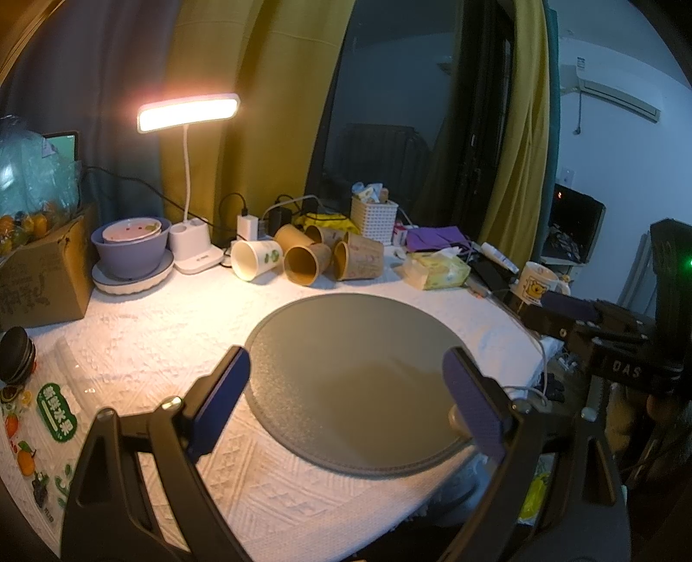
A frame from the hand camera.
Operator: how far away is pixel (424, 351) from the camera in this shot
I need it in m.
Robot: 0.351
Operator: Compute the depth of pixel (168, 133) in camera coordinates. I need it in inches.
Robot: 13.7
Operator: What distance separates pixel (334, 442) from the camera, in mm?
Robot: 217
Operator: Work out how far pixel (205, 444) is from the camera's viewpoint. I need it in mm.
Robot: 67
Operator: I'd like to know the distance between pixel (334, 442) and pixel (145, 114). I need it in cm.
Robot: 44.4
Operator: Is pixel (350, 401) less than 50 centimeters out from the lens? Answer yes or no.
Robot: yes
